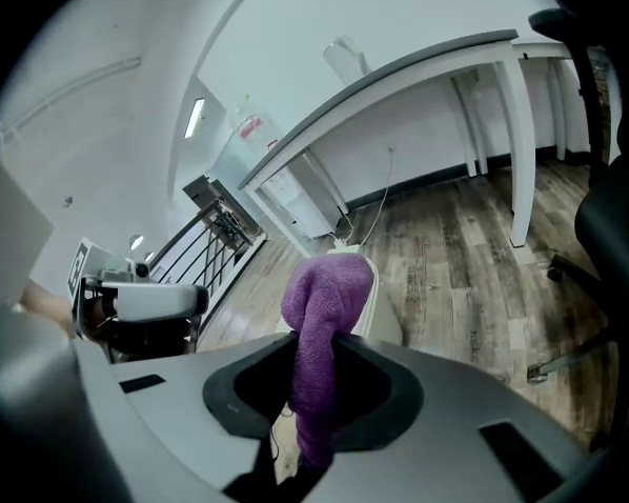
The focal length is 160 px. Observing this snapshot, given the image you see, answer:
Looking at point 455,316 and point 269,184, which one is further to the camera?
point 269,184

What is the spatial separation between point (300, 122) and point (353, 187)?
1012 mm

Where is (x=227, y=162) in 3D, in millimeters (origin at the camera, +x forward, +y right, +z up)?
(4005, -2547, 2629)

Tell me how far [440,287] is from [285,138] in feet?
2.73

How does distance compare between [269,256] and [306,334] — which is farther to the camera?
[269,256]

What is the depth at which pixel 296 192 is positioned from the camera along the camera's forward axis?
122.9 centimetres

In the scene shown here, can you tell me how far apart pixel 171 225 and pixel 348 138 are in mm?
4955

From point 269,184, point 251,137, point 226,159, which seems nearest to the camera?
point 251,137

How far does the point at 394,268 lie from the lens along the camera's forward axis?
29.79 inches

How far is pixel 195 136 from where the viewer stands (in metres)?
3.06

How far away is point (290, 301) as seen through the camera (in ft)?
0.37

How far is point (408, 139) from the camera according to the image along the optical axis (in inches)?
34.95

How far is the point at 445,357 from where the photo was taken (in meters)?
0.37

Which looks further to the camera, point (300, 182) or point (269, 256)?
point (269, 256)

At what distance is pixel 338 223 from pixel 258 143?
3.159 feet

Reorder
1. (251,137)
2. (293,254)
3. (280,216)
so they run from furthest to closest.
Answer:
(293,254) > (251,137) > (280,216)

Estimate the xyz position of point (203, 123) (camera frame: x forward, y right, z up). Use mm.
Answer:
(2829, -2724, 3168)

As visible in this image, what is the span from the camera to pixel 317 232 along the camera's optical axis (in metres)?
1.48

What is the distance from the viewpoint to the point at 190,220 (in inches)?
73.15

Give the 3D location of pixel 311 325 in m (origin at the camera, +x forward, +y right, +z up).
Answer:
(0.100, -0.002, -0.049)

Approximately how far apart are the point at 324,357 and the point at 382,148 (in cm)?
134.0

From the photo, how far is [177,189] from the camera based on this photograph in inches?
141.05

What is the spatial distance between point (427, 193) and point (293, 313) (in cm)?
131.8
